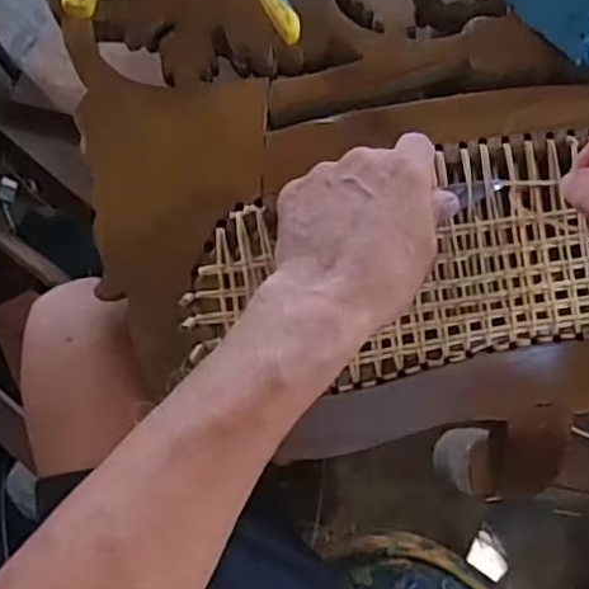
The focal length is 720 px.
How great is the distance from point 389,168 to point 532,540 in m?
0.652

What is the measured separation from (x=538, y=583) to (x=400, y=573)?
1.332 feet

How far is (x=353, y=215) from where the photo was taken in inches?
13.84

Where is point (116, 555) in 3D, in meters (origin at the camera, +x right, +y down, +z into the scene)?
(-0.067, 0.099, 0.291)

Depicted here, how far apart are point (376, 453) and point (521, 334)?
1.785 ft

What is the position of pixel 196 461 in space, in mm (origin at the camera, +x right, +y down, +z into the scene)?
(-40, 68, 306)

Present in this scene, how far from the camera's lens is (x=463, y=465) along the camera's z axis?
67.3cm

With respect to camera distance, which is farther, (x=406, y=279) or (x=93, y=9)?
(x=93, y=9)

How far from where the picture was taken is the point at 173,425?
31.2 cm

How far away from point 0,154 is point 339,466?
2.252 ft

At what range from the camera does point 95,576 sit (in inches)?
11.30

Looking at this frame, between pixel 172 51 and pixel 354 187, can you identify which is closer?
pixel 354 187

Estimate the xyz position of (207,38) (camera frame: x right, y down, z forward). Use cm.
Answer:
(-5.3, -15.9, 44.5)

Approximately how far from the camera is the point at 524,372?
44.9cm

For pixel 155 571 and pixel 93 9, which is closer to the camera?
pixel 155 571

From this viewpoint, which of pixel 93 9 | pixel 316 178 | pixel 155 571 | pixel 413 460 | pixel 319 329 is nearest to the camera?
pixel 155 571

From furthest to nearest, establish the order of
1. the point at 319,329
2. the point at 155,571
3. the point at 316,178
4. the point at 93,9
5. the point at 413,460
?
the point at 413,460 > the point at 93,9 > the point at 316,178 > the point at 319,329 > the point at 155,571

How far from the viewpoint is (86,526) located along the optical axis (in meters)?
0.294

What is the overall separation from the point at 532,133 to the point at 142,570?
330 millimetres

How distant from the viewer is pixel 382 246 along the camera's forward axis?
34.3 centimetres

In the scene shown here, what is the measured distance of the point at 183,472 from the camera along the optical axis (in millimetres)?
304

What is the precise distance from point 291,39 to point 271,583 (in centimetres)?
35.1

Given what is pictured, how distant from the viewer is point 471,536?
0.896 meters
